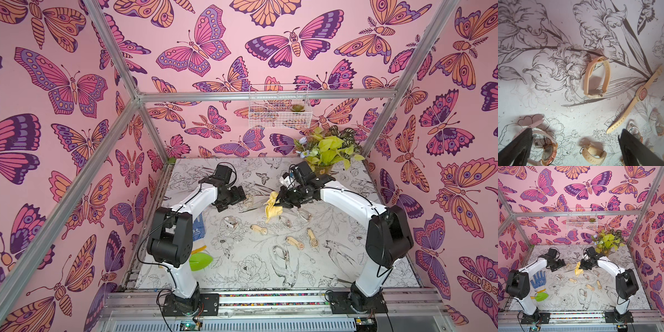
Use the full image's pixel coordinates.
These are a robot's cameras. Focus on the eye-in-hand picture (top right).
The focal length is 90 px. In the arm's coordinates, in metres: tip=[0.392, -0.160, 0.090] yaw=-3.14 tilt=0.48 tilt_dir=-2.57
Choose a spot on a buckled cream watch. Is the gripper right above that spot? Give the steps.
Buckled cream watch: pixel (596, 77)
Spot straight below the gripper: (559, 102)
Gap right in the picture ≈ 0.076 m
Gap up in the picture ≈ 0.037 m
Picture right, in the arm's axes = (cos(yaw), sin(yaw)) = (cos(-3.14), sin(-3.14)) = (-1.000, -0.002)
Picture up, in the arm's axes = (-sin(yaw), cos(yaw)) = (0.002, -1.000)
Move = gap right × picture right + gap up × picture up = 0.076 × (-1.000, -0.002) + 0.037 × (0.002, -1.000) = (-0.076, -0.037) m
Target = tip + move = (0.392, -0.160) + (-0.076, -0.037) = (0.316, -0.197) m
Length of the move = √((-0.076)² + (-0.037)²) = 0.085 m
Lined up (within 0.02 m)? 0.085 ≥ 0.02, so no
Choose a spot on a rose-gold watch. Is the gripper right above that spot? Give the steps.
Rose-gold watch: pixel (549, 155)
Spot straight below the gripper: (559, 102)
Gap right in the picture ≈ -0.024 m
Gap up in the picture ≈ -0.074 m
Picture right, in the arm's axes = (cos(yaw), sin(yaw)) = (cos(-3.14), sin(-3.14)) = (-1.000, -0.002)
Picture up, in the arm's axes = (-sin(yaw), cos(yaw)) = (0.002, -1.000)
Move = gap right × picture right + gap up × picture up = -0.024 × (-1.000, -0.002) + (-0.074) × (0.002, -1.000) = (0.024, 0.074) m
Target = tip + move = (0.392, -0.160) + (0.024, 0.074) = (0.416, -0.086) m
Length of the move = √(0.024² + 0.074²) = 0.078 m
Lined up (within 0.02 m)? 0.078 ≥ 0.02, so no
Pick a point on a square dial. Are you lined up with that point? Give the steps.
Square dial: pixel (642, 93)
Spot straight below the gripper: (559, 102)
Gap right in the picture ≈ 0.211 m
Gap up in the picture ≈ -0.009 m, after correcting for the viewing angle (in raw pixels, the point is above the landing spot)
Picture right, in the arm's axes = (cos(yaw), sin(yaw)) = (cos(-3.14), sin(-3.14)) = (-1.000, -0.002)
Picture up, in the arm's axes = (-sin(yaw), cos(yaw)) = (0.002, -1.000)
Move = gap right × picture right + gap up × picture up = 0.211 × (-1.000, -0.002) + (-0.009) × (0.002, -1.000) = (-0.211, 0.009) m
Target = tip + move = (0.392, -0.160) + (-0.211, 0.009) = (0.181, -0.151) m
Length of the move = √((-0.211)² + 0.009²) = 0.211 m
Lined up (within 0.02 m)? 0.211 ≥ 0.02, so no
